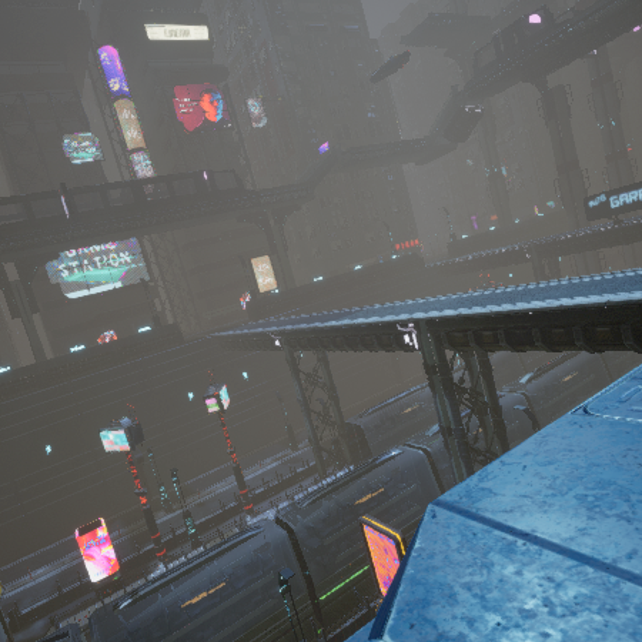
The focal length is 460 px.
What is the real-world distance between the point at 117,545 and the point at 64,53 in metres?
49.3

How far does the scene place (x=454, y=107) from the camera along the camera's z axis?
2149 inches

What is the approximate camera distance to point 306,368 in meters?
47.7

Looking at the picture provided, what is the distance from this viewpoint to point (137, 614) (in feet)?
78.9

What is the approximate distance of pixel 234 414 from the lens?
43.3 metres

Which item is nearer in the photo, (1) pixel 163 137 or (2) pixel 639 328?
(2) pixel 639 328

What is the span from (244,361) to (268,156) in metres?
36.8

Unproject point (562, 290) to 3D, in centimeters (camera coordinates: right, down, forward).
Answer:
(822, -103, 1645)

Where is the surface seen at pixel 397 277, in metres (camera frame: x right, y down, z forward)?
(8.79, -5.10, 55.18)

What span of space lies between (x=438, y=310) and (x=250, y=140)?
6007 centimetres

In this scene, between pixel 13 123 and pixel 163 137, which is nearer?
pixel 13 123

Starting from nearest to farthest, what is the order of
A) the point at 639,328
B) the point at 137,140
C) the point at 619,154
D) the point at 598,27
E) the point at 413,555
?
1. the point at 413,555
2. the point at 639,328
3. the point at 598,27
4. the point at 619,154
5. the point at 137,140

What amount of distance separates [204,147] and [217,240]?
1070cm

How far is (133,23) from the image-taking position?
1992 inches

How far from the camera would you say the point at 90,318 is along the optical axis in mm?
46333

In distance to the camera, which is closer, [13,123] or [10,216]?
[10,216]

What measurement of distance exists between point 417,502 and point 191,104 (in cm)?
4829

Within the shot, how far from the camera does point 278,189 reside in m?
48.0

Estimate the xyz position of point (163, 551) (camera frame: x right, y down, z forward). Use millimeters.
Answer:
(-9958, 14464, 27554)

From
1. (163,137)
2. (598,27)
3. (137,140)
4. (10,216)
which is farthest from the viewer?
(137,140)

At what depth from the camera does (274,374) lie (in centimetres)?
4594

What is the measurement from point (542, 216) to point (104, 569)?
72451mm

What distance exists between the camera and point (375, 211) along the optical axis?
226 feet
